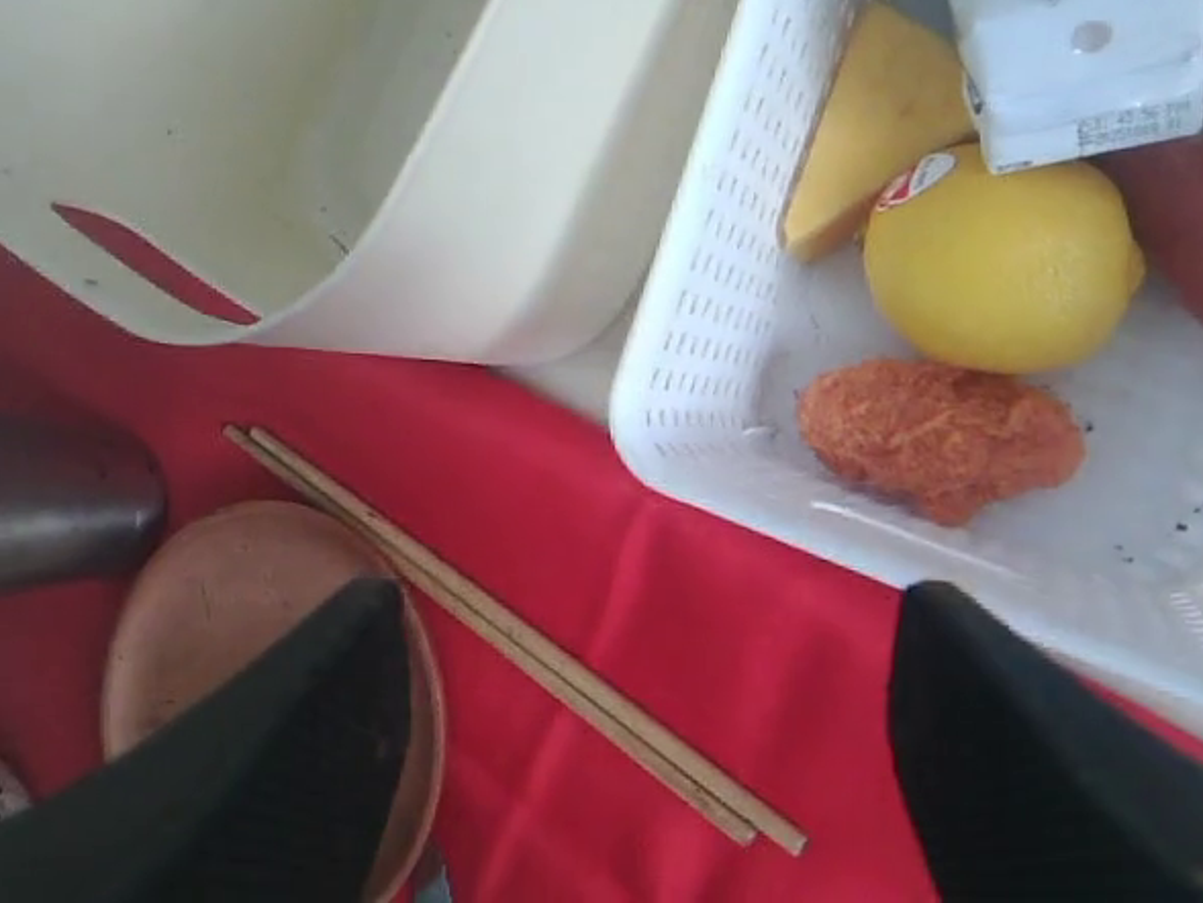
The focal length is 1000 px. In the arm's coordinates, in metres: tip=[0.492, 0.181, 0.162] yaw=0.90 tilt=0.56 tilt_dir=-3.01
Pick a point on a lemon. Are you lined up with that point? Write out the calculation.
Lemon: pixel (1009, 274)
Going straight down, the gripper lands at: (838, 549)
Gap right in the picture ≈ 0.031 m
Gap up in the picture ≈ 0.061 m
Picture right, in the arm's axes = (cos(yaw), sin(yaw)) = (cos(0.90), sin(0.90)) = (0.622, 0.783)
Picture up, in the arm's axes = (-sin(yaw), cos(yaw)) = (-0.783, 0.622)
Move = gap right * picture right + gap up * picture up = 0.031 * (0.622, 0.783) + 0.061 * (-0.783, 0.622) = (-0.028, 0.062) m
Target = tip + move = (0.492, 0.181) + (-0.028, 0.062) = (0.464, 0.243) m
Distance to move = sqrt((-0.028)^2 + 0.062^2) = 0.068 m
Lined up (within 0.02 m)? 0.068 >= 0.02, so no
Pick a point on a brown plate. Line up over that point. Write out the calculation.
Brown plate: pixel (248, 571)
Going straight down, the gripper lands at: (838, 549)
Gap right in the picture ≈ -0.228 m
Gap up in the picture ≈ -0.033 m
Picture right, in the arm's axes = (cos(yaw), sin(yaw)) = (cos(0.90), sin(0.90)) = (0.622, 0.783)
Picture up, in the arm's axes = (-sin(yaw), cos(yaw)) = (-0.783, 0.622)
Move = gap right * picture right + gap up * picture up = -0.228 * (0.622, 0.783) + (-0.033) * (-0.783, 0.622) = (-0.116, -0.199) m
Target = tip + move = (0.492, 0.181) + (-0.116, -0.199) = (0.376, -0.018) m
Distance to move = sqrt((-0.116)^2 + (-0.199)^2) = 0.230 m
Lined up before moving (within 0.02 m)? 0.230 >= 0.02, so no
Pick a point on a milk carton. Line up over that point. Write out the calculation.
Milk carton: pixel (1083, 19)
Going straight down, the gripper lands at: (838, 549)
Gap right in the picture ≈ 0.045 m
Gap up in the picture ≈ 0.109 m
Picture right, in the arm's axes = (cos(yaw), sin(yaw)) = (cos(0.90), sin(0.90)) = (0.622, 0.783)
Picture up, in the arm's axes = (-sin(yaw), cos(yaw)) = (-0.783, 0.622)
Move = gap right * picture right + gap up * picture up = 0.045 * (0.622, 0.783) + 0.109 * (-0.783, 0.622) = (-0.057, 0.103) m
Target = tip + move = (0.492, 0.181) + (-0.057, 0.103) = (0.435, 0.284) m
Distance to move = sqrt((-0.057)^2 + 0.103^2) = 0.118 m
Lined up before moving (within 0.02 m)? 0.118 >= 0.02, so no
